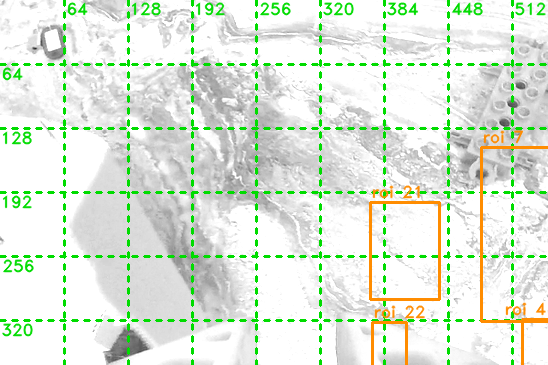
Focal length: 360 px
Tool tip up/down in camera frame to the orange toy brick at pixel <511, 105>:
up
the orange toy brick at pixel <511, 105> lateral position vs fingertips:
right by 15.8 cm
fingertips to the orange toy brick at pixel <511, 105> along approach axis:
19.0 cm
